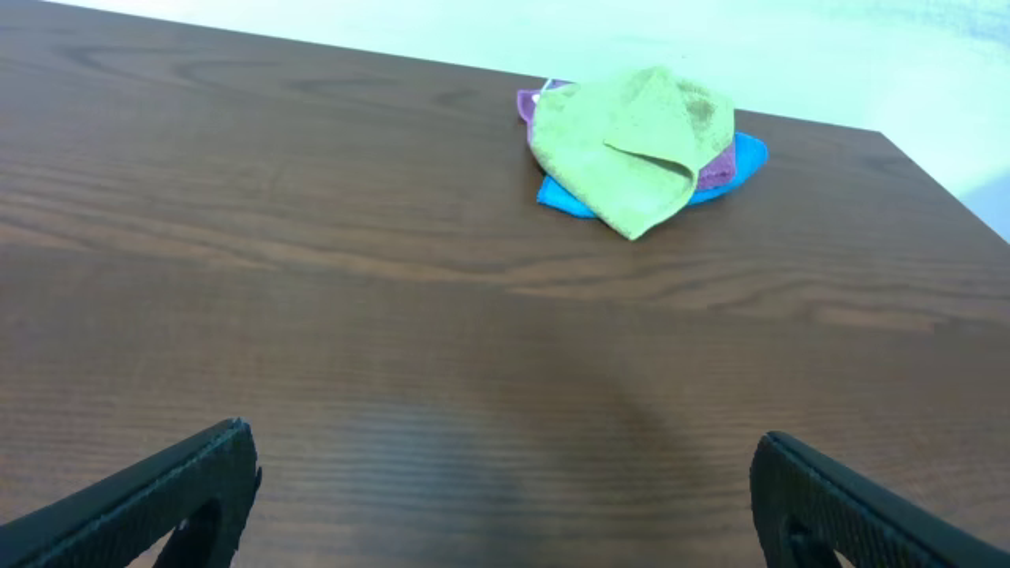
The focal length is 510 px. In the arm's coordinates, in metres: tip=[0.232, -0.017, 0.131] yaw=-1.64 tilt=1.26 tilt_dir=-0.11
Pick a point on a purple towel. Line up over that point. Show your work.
Purple towel: at (717, 172)
Going straight down, the gripper lands: below the picture
Offset right in the picture ~ 0.186 m
Offset up in the picture ~ 0.319 m
Picture right, in the arm's axes = (cos(yaw), sin(yaw)) = (cos(-1.64), sin(-1.64)) = (-0.069, -0.998)
Picture up, in the arm's axes = (-sin(yaw), cos(yaw)) = (0.998, -0.069)
Move = offset right * picture right + offset up * picture up = 0.186 * (-0.069, -0.998) + 0.319 * (0.998, -0.069) = (0.306, -0.208) m
Goal = tip + move = (0.232, -0.017) + (0.306, -0.208) = (0.538, -0.225) m
Distance to move = sqrt(0.306**2 + (-0.208)**2) = 0.370 m
Already lined up (within 0.02 m)? 0.370 >= 0.02, so no
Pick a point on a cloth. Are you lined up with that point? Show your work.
Cloth: at (633, 131)
Going straight down, the gripper lands: below the picture
Offset right in the picture ~ 0.114 m
Offset up in the picture ~ 0.335 m
Picture right, in the arm's axes = (cos(yaw), sin(yaw)) = (cos(-1.64), sin(-1.64)) = (-0.069, -0.998)
Picture up, in the arm's axes = (-sin(yaw), cos(yaw)) = (0.998, -0.069)
Move = offset right * picture right + offset up * picture up = 0.114 * (-0.069, -0.998) + 0.335 * (0.998, -0.069) = (0.326, -0.137) m
Goal = tip + move = (0.232, -0.017) + (0.326, -0.137) = (0.558, -0.154) m
Distance to move = sqrt(0.326**2 + (-0.137)**2) = 0.354 m
Lined up (within 0.02 m)? 0.354 >= 0.02, so no
